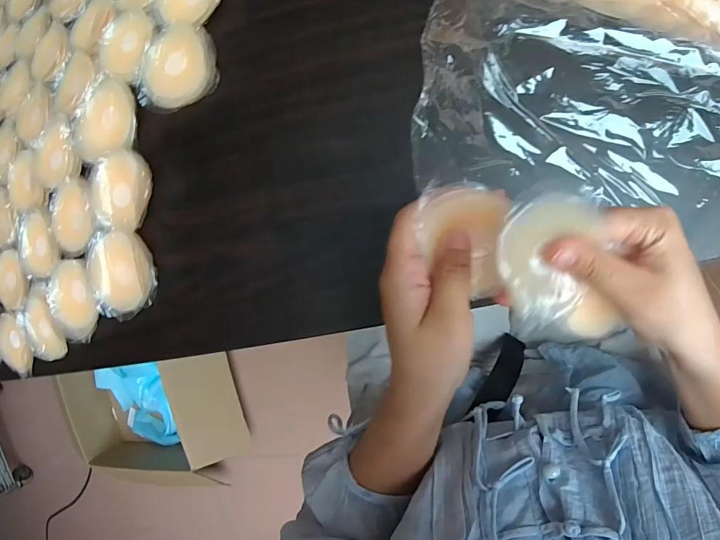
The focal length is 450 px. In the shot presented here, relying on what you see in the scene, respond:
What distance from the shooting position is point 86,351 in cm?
39.2

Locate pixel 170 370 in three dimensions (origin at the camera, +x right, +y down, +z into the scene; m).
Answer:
(-0.479, 0.240, 1.013)

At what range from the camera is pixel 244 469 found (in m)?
1.159

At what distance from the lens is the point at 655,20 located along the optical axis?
248mm

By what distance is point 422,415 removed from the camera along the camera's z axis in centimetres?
25.5

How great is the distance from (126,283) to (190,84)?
170 mm

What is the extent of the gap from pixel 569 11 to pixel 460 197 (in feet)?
0.627

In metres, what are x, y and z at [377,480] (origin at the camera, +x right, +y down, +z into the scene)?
(0.007, 0.144, 0.283)

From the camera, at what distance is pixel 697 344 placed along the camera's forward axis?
0.182 meters

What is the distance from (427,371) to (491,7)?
0.267 meters

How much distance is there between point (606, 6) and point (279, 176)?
286 mm

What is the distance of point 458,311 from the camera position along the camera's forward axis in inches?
9.20

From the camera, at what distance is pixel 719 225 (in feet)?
0.820

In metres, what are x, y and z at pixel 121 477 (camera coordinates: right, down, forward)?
(-0.983, 0.781, 1.427)

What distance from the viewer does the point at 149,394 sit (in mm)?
1214

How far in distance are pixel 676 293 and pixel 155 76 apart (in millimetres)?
406

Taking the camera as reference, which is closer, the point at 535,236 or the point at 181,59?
the point at 535,236

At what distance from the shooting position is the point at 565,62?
277 mm

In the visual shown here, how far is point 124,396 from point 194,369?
0.429 meters
